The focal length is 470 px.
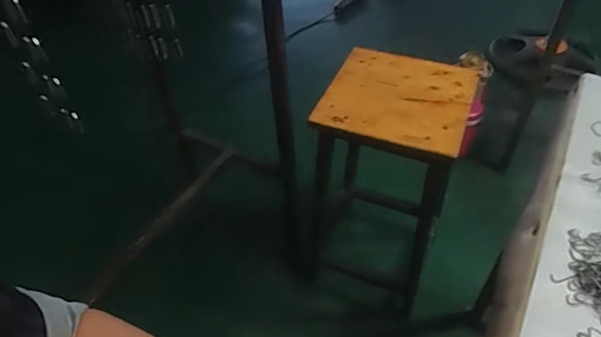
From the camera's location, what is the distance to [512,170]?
5.507 feet

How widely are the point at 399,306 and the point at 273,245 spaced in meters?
0.410

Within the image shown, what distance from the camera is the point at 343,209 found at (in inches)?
58.25

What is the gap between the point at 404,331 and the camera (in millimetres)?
1320

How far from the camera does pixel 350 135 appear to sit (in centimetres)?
93.0

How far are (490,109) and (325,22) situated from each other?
0.989 metres

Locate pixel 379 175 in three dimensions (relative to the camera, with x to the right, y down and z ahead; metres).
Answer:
(0.237, 0.022, 1.406)

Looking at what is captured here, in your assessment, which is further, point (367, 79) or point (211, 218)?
point (211, 218)

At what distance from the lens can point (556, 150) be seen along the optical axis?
64.2cm

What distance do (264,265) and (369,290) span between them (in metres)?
0.329

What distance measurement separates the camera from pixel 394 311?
51.81 inches

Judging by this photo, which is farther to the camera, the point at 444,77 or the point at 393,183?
the point at 393,183

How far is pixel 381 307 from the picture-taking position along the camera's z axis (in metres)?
1.314

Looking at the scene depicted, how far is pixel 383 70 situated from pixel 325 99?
16.7 centimetres

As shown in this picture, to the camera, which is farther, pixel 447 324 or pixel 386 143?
pixel 447 324

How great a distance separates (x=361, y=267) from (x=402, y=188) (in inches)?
10.35

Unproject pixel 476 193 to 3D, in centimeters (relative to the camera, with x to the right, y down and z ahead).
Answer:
(65.4, 9.2, 174.6)

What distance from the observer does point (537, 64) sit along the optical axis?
1.792 metres

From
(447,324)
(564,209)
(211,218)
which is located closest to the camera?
(564,209)

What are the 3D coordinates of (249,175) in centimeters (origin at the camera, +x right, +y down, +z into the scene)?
(-14.6, 2.1, 136.1)

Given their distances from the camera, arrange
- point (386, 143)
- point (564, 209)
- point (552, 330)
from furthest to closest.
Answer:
point (386, 143) > point (564, 209) > point (552, 330)

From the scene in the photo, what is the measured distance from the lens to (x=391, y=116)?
38.61 inches

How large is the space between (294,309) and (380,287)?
27.0cm
